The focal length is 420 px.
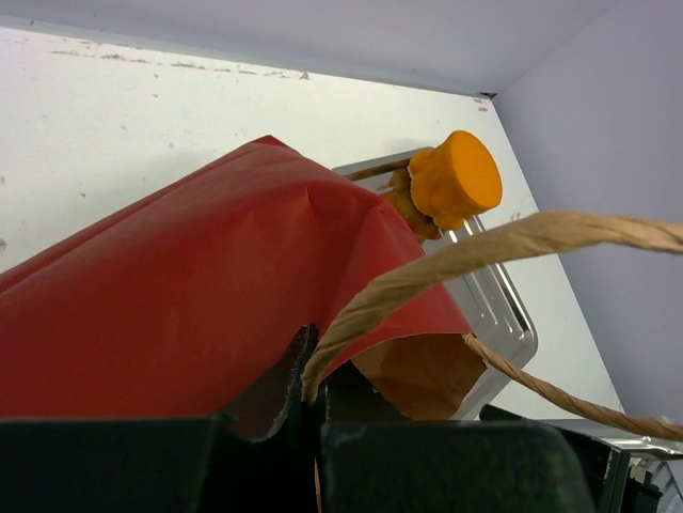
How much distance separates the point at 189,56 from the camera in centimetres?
47.0

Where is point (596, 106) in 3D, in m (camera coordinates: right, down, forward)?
(0.445, -0.275, 0.739)

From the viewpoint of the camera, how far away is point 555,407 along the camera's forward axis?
62.0 centimetres

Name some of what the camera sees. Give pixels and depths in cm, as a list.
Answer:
- twine handle [312,375]: 9.5 cm

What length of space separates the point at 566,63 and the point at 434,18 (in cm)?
34.1

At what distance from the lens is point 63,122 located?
368mm

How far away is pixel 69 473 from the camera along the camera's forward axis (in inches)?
1.22

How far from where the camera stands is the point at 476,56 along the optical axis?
0.708 metres

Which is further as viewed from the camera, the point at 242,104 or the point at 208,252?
the point at 242,104

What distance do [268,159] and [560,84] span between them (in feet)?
2.547

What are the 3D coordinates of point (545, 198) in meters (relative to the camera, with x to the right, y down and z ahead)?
(0.396, -0.123, 0.829)

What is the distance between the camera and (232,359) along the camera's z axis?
14.6 centimetres

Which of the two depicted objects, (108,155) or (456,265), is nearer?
(456,265)

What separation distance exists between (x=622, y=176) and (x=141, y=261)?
0.811 m

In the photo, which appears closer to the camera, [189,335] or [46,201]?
[189,335]

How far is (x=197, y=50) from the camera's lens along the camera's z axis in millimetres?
485

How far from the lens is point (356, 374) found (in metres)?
0.100

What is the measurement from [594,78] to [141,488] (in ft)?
2.964
